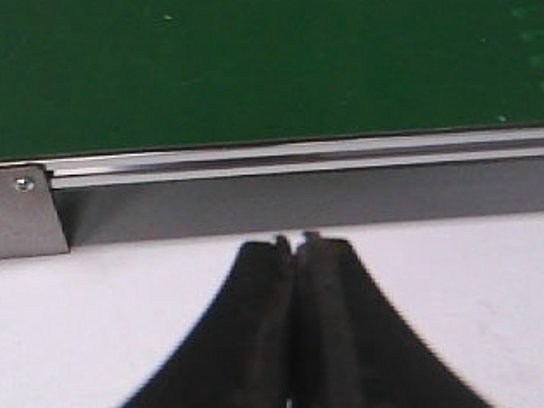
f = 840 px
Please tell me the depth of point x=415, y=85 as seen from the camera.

35.8 cm

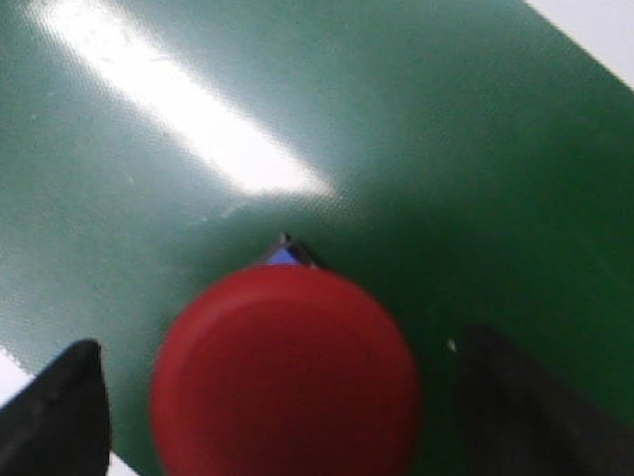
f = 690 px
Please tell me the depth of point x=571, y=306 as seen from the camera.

16.7 cm

